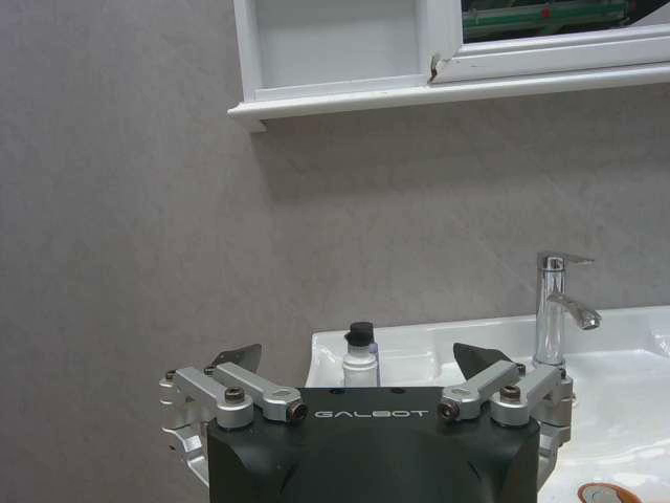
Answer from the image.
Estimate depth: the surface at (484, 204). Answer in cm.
71.5 centimeters.

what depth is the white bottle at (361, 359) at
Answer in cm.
47.7 centimeters.

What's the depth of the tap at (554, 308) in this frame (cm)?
64.3 centimeters.

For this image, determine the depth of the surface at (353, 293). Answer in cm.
74.1 centimeters.

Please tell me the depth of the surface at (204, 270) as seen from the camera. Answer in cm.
74.4 centimeters.

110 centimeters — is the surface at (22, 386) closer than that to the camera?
Yes.

